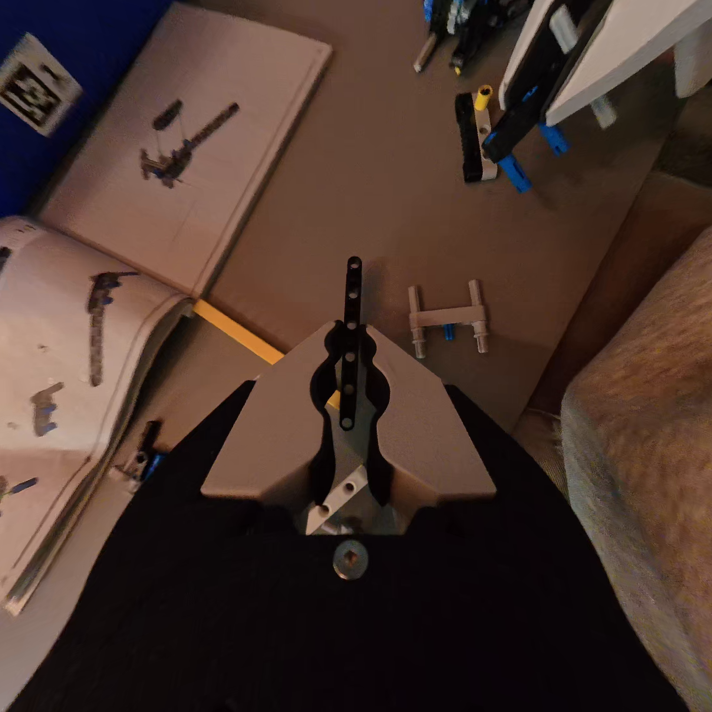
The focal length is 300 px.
the open instruction booklet seen at 185,154 to point 162,35 dist - 99 millimeters.
depth to the grey H-frame seen at 448,317 - 155 millimeters.
sensor-to-point 366,353 distance - 127 millimeters.
far object the open instruction booklet seen at 185,154 vs the thin black beam seen at 351,343 - The open instruction booklet.
estimated depth of the counter seen at 385,193 - 178 millimeters.
further back: point 429,11 or point 399,504 - Point 429,11.
3D dist the counter seen at 385,193 to the grey H-frame seen at 448,317 - 86 millimeters.
straight-line distance the thin black beam seen at 351,343 to point 133,276 - 131 millimeters.
